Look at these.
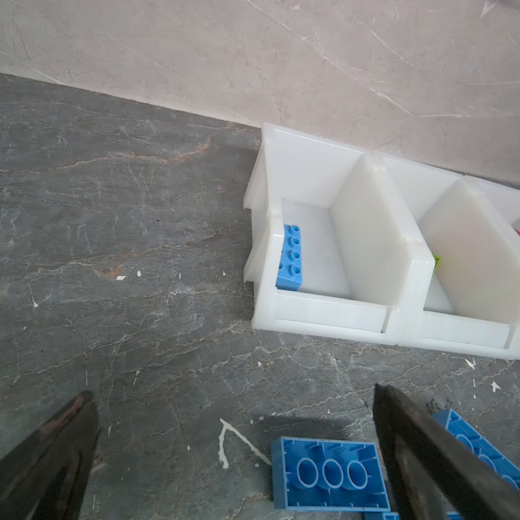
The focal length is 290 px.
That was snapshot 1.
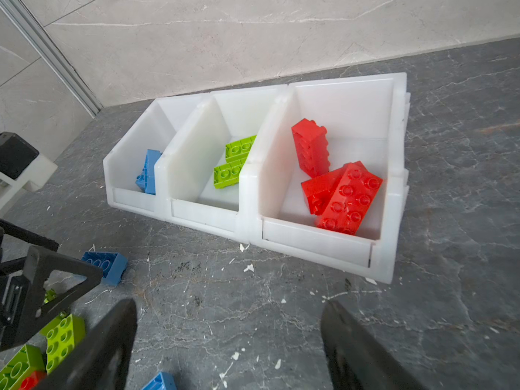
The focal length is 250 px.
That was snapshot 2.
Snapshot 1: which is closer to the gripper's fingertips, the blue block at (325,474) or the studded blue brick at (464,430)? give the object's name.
blue block
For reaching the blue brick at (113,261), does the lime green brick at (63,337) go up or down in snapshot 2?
up
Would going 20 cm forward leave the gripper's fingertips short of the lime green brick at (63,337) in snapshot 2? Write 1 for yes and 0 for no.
0
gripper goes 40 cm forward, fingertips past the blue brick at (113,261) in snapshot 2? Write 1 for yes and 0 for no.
1
